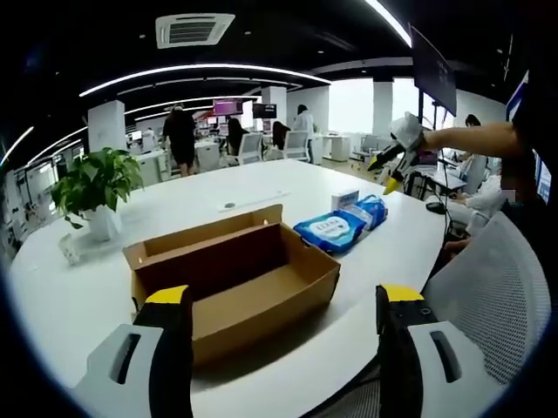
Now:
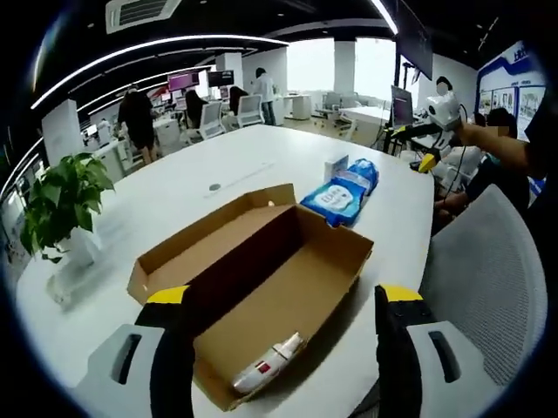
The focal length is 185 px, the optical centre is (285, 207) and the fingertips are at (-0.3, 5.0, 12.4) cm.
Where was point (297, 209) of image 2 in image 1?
[281, 227]
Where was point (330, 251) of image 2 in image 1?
[302, 268]
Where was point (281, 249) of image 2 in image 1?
[264, 261]
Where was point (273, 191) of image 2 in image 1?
[268, 210]
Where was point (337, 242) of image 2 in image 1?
[308, 260]
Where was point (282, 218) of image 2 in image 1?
[264, 232]
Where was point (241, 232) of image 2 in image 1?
[228, 237]
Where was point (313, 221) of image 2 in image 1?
[292, 240]
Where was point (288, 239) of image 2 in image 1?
[271, 255]
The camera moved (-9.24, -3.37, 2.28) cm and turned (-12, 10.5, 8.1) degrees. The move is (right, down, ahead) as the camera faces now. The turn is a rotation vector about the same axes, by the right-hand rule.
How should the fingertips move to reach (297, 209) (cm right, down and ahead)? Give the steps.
Match in image 1: (281, 227)
Lens distortion: small
Corrected for the turn = (281, 227) rotated by (12, -10.5, -8.1) degrees = (247, 191)
Shift in x = 247 - 297 = -50 px
Pixels from centre = 247 - 285 = -38 px
Depth = (focal length * move right - pixels from centre * move ahead) / shift = (185 * (-9.24) - (-38) * 2.28) / (-50) = (-1709.4 - (-86.64)) / (-50) = -1622.76 / (-50) = 32.5 cm
Right of the camera = (x - centre x) * depth / focal length = (297 - 285) * 32.5 / 185 = 2.1 cm
Down from the camera = (y - centre y) * depth / focal length = (209 - 207) * 32.5 / 185 = 0.4 cm
From the fingertips = (right, down, depth) - fingertips = (2.1, 0.4, 32.5) - (-0.3, 5.0, 12.4) = (2.4, -4.6, 20.1) cm
Between the fingers? no
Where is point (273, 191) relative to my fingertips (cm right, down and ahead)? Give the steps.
Match in image 1: (268, 210)
Lens distortion: small
Corrected for the turn = (268, 210) rotated by (12, -10.5, -8.1) degrees = (230, 175)
Shift in x = 230 - 273 = -43 px
Pixels from centre = 230 - 285 = -55 px
Depth = (focal length * move right - pixels from centre * move ahead) / shift = (185 * (-9.24) - (-55) * 2.28) / (-43) = (-1709.4 - (-125.4)) / (-43) = -1584 / (-43) = 36.8 cm
Right of the camera = (x - centre x) * depth / focal length = (273 - 285) * 36.8 / 185 = -2.4 cm
Down from the camera = (y - centre y) * depth / focal length = (191 - 207) * 36.8 / 185 = -3.2 cm
From the fingertips = (right, down, depth) - fingertips = (-2.4, -3.2, 36.8) - (-0.3, 5.0, 12.4) = (-2.1, -8.2, 24.4) cm
Between the fingers? no
